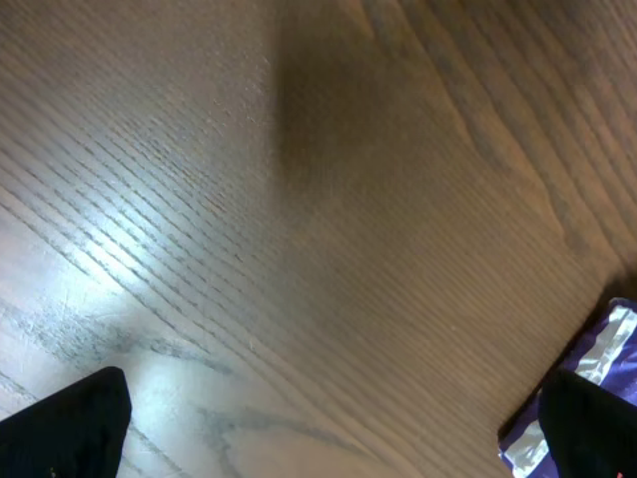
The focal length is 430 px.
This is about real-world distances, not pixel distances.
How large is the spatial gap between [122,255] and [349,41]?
0.506 ft

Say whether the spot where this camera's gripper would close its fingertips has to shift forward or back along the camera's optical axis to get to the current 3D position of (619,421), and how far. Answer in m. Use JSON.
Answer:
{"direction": "back", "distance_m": 0.027}

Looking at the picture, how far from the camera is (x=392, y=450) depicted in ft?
0.913

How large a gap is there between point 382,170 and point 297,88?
0.197 feet

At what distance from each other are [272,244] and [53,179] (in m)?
0.108

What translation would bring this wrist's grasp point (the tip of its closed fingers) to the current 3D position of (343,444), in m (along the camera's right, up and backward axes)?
(0.013, -0.096, -0.176)

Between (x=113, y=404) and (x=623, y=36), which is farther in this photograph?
(x=623, y=36)

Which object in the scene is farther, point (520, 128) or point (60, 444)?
point (520, 128)

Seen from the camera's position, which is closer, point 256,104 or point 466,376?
point 256,104

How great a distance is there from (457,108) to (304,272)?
0.391 ft

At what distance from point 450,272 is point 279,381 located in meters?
0.118

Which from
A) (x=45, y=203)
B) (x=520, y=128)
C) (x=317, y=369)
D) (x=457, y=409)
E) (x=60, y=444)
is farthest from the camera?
(x=457, y=409)

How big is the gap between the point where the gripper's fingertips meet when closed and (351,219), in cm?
14.4

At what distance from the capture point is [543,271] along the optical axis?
0.259 metres

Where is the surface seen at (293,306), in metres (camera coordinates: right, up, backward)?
(-0.013, -0.037, -0.240)

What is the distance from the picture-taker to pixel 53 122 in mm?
199

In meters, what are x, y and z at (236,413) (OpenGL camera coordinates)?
(-0.048, -0.103, -0.254)

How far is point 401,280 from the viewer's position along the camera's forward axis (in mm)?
246

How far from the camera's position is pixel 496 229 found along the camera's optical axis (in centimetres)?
24.6

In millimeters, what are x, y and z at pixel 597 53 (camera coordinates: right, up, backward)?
(151, 100, -226)

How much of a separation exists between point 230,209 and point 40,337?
4.68 inches

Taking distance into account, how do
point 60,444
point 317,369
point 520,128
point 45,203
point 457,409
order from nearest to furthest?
point 60,444 → point 45,203 → point 520,128 → point 317,369 → point 457,409

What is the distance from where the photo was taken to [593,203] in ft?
0.824

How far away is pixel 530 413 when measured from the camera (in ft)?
0.924

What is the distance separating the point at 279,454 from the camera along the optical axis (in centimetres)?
26.6

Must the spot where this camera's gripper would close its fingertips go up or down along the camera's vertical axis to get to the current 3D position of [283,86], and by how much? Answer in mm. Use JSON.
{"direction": "up", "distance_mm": 107}

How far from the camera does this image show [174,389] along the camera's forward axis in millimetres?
244
